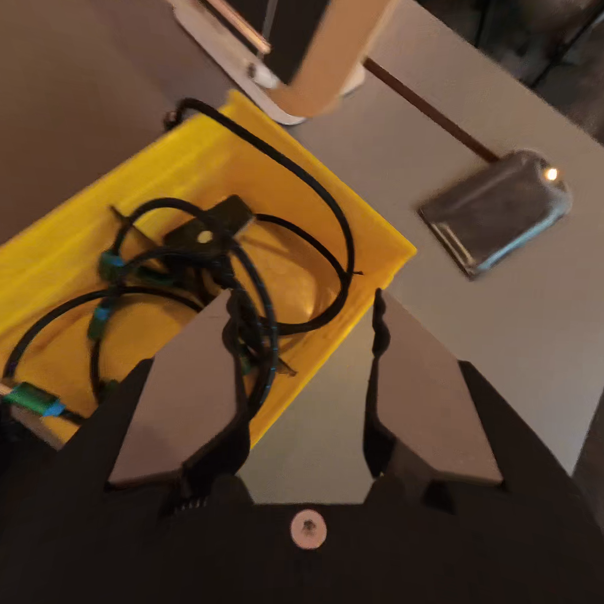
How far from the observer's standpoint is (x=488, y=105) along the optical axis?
467 mm

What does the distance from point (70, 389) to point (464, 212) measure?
47.6 cm

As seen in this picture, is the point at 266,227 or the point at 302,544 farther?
the point at 266,227

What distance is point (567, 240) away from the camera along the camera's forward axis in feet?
1.378

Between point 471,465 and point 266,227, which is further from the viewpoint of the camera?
point 266,227

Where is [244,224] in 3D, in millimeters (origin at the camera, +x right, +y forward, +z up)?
(-54, 299, 73)

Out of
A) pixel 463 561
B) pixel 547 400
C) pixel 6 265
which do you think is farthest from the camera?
pixel 547 400

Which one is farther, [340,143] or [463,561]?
[340,143]

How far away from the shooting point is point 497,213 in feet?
1.312

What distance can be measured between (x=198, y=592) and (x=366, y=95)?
520 millimetres

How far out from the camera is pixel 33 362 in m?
0.269

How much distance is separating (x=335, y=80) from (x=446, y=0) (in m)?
2.142

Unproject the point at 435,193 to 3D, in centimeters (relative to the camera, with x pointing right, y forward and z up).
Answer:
(17.6, 40.8, 14.2)

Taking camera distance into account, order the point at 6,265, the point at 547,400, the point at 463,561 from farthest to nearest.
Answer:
the point at 547,400
the point at 6,265
the point at 463,561

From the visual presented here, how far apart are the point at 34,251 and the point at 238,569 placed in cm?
26.7

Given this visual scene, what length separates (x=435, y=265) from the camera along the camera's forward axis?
0.378m

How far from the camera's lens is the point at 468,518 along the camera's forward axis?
0.172 feet

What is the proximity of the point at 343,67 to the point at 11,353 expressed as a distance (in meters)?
0.353

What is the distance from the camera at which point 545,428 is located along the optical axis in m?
0.338

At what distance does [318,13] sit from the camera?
267mm

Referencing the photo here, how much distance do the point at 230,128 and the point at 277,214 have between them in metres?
0.107

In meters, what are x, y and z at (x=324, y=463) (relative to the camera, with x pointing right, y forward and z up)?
(0.022, 0.294, -0.160)

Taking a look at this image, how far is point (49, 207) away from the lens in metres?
0.325
